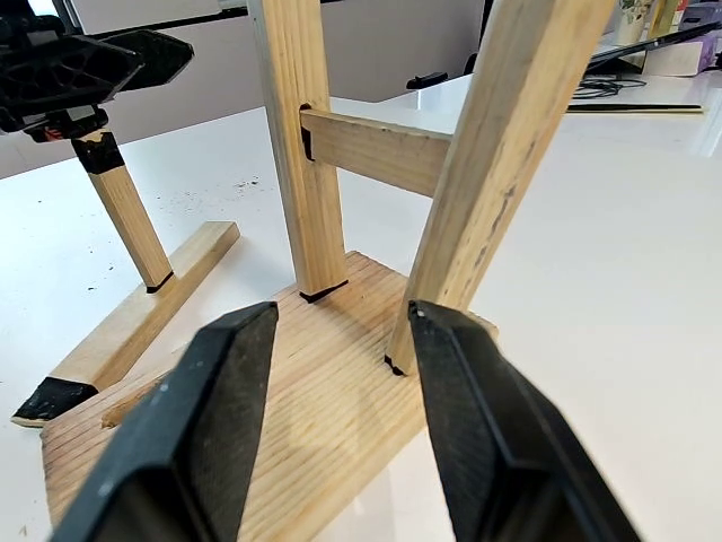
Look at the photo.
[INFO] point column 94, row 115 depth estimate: 20.0 cm
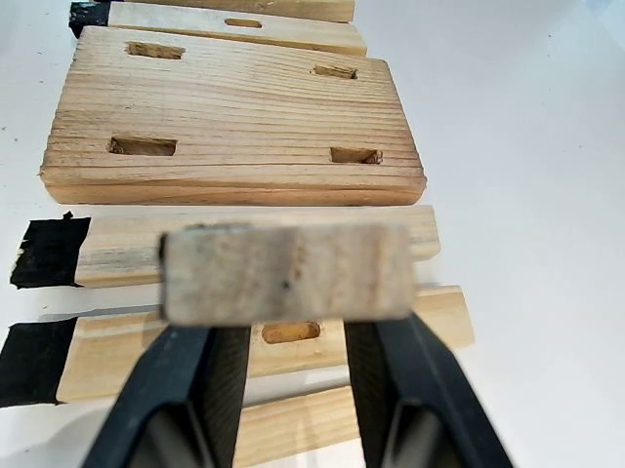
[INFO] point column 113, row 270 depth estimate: 13.2 cm
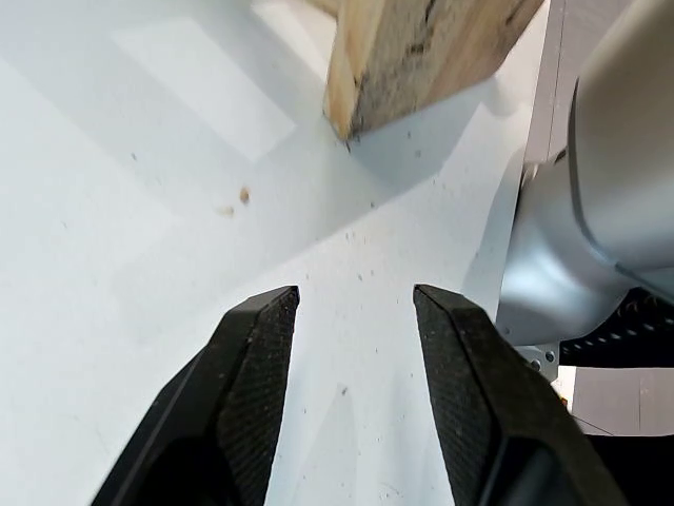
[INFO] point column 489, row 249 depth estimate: 19.0 cm
